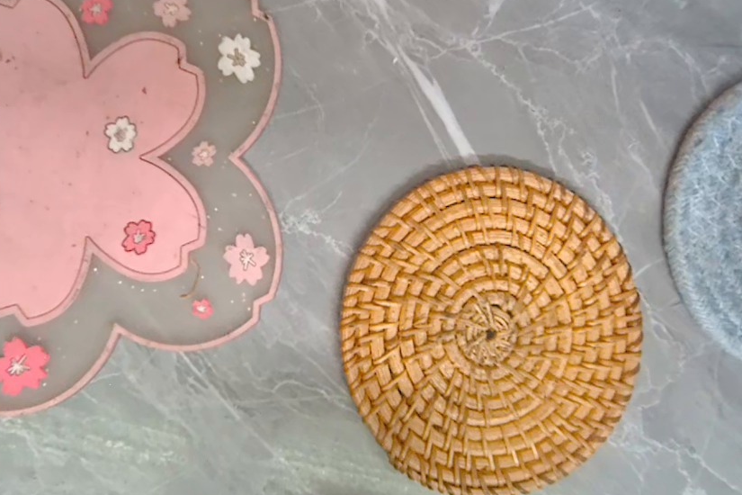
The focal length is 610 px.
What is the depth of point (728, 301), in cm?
22.4
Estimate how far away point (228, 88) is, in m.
0.204
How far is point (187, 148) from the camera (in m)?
0.203
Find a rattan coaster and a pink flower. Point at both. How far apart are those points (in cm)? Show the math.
Rattan coaster: pixel (489, 296), depth ~ 21.0 cm
Pink flower: pixel (15, 371), depth ~ 19.7 cm
Offset across the image ~ 15.9 cm
Depth offset = 21.0 - 19.7 = 1.3 cm
Straight-line distance = sqrt(offset across the image**2 + depth offset**2) = sqrt(15.9**2 + 1.3**2) = 16.0 cm
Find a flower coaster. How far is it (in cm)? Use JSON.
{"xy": [22, 149], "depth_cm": 19.7}
